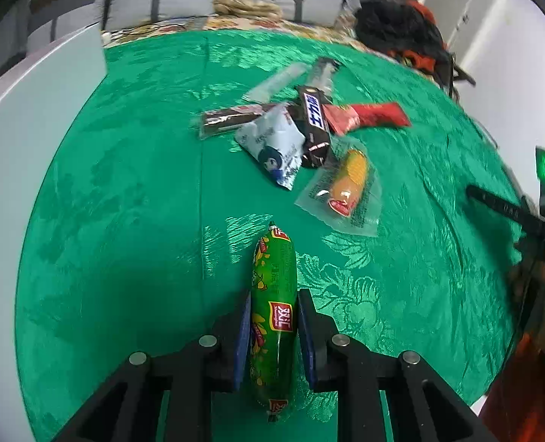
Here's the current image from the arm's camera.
the spot at pixel (170, 158) depth estimate	17.1cm
the dark chocolate bar @ (314, 124) depth (from camera)	19.1cm
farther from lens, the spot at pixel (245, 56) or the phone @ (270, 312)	no phone in view
the spot at pixel (194, 131) distance from the green cloth @ (126, 219)	9.9cm
the spot at pixel (453, 126) distance from the brown bar @ (228, 119)	47.4cm
